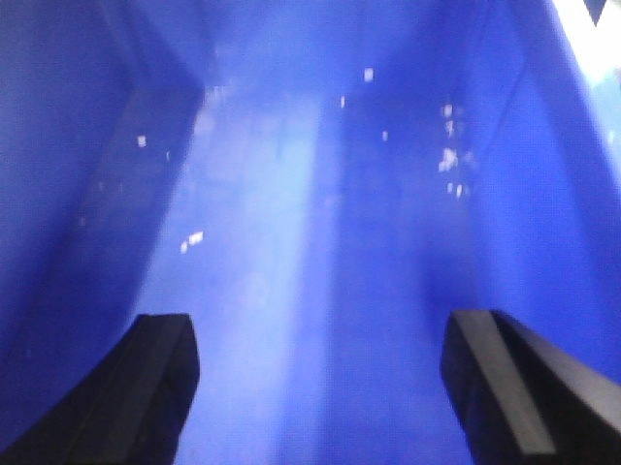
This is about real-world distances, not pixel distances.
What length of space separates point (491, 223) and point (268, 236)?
16.0cm

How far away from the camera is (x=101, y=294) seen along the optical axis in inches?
13.21

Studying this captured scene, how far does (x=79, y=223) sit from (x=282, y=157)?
168 mm

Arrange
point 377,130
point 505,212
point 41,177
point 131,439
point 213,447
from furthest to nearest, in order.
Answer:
1. point 377,130
2. point 41,177
3. point 505,212
4. point 213,447
5. point 131,439

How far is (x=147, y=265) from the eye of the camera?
0.349 m

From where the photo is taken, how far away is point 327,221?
0.372 meters

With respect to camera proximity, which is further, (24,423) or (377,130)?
(377,130)

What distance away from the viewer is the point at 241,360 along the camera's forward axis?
0.308m

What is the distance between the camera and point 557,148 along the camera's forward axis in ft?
0.784

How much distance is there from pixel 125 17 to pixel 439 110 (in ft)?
0.937

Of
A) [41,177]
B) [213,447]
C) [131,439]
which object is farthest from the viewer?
[41,177]

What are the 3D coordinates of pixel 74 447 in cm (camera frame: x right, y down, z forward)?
(-3.6, 3.5, 7.4)

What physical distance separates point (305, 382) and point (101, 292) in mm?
155

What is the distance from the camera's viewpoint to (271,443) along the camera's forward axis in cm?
27.9

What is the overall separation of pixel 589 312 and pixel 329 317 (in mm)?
163

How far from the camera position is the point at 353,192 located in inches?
15.32

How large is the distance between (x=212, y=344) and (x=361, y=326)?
99mm

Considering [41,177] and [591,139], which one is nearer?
[591,139]

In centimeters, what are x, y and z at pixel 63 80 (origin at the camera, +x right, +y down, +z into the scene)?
(-18.2, -10.0, 35.8)

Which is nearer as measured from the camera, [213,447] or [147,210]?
[213,447]

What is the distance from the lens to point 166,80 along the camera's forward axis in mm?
460

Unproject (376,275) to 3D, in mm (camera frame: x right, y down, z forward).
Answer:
(47, 42, 344)

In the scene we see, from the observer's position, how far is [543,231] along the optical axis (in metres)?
0.250
